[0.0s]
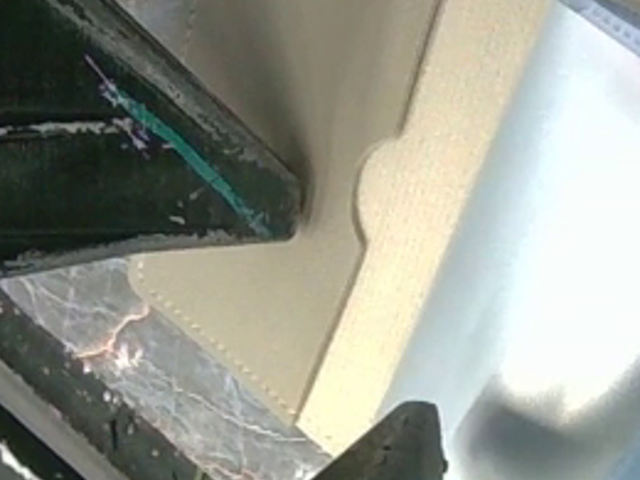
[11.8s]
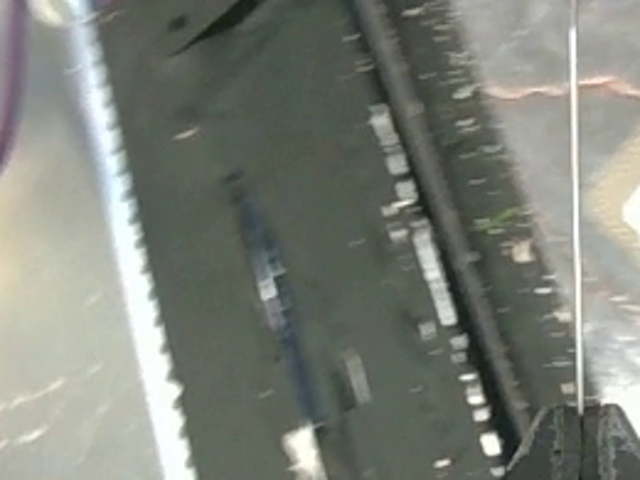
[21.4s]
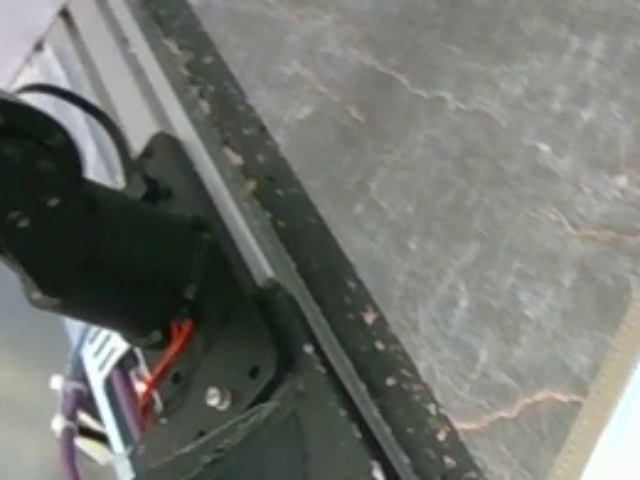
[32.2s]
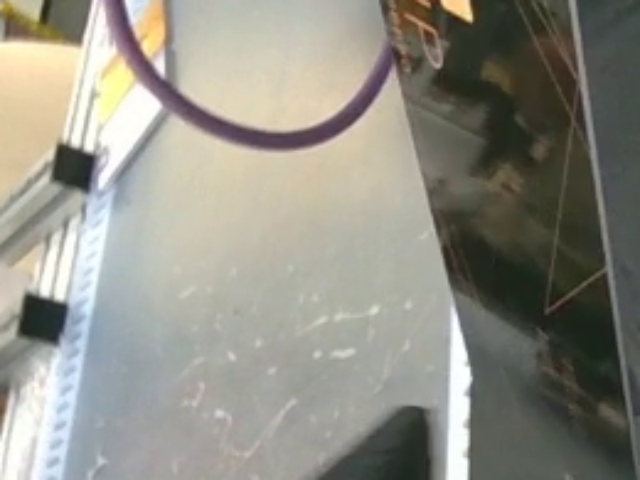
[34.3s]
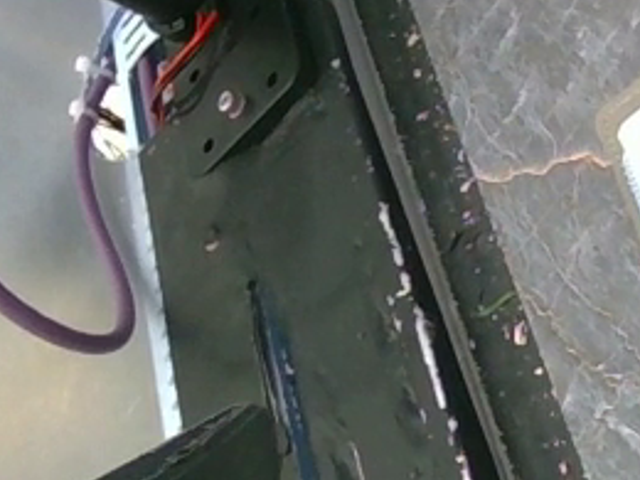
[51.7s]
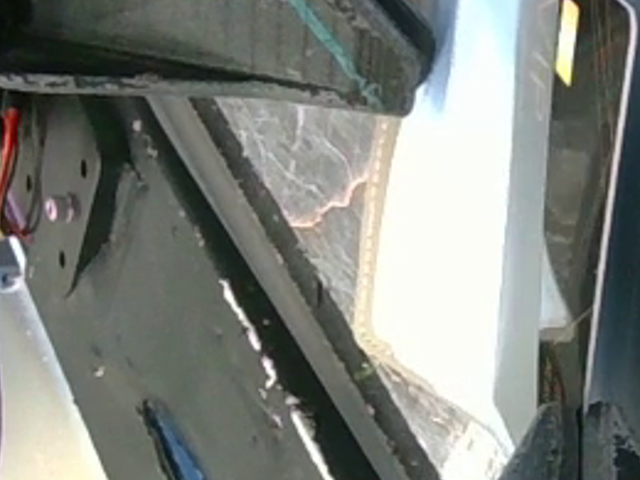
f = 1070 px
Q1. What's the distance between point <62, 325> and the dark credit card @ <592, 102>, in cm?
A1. About 30.7 centimetres.

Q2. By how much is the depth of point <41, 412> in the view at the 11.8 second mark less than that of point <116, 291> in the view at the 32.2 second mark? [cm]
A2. 21.8 centimetres.

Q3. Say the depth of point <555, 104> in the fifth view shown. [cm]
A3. About 31.6 centimetres.

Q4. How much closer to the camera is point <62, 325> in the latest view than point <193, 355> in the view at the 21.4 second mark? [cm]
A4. 9.8 centimetres.

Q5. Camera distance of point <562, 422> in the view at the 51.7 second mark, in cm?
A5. About 12.8 centimetres.

